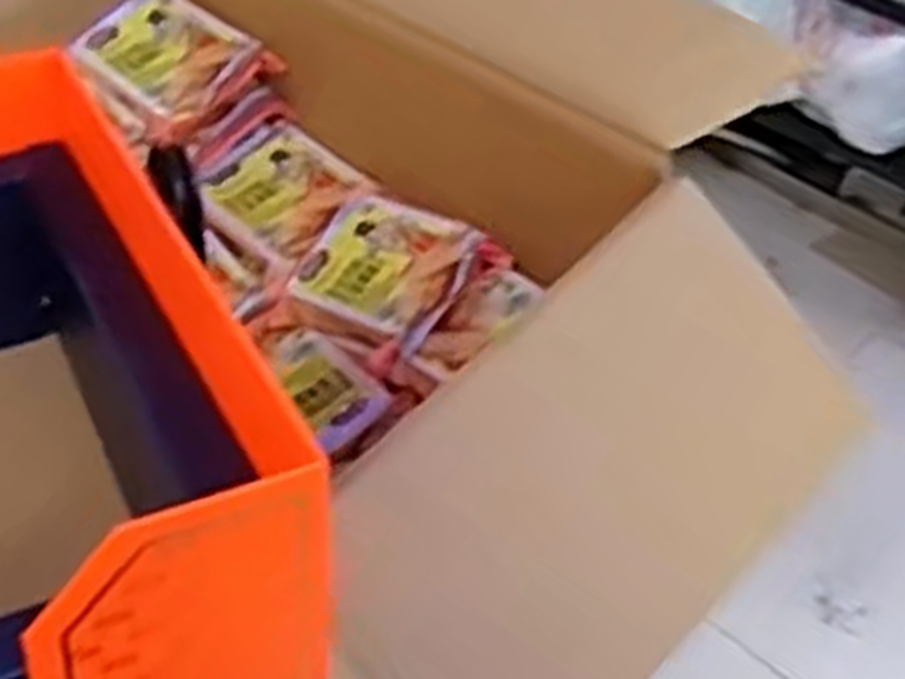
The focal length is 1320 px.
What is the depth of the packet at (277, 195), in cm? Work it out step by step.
Edge pixels: (226, 239), (327, 148)
True span ≈ 8.2 cm
Apparent span = √((327 − 226)² + (239 − 148)²) = 136 px
Depth = focal length × true span / apparent span = 1320 × 8.2 / 136 = 79.6 cm
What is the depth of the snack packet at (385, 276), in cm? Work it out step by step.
Edge pixels: (320, 234), (453, 295)
True span ≈ 8.2 cm
Apparent span = √((453 − 320)² + (295 − 234)²) = 146 px
Depth = focal length × true span / apparent span = 1320 × 8.2 / 146 = 74.1 cm
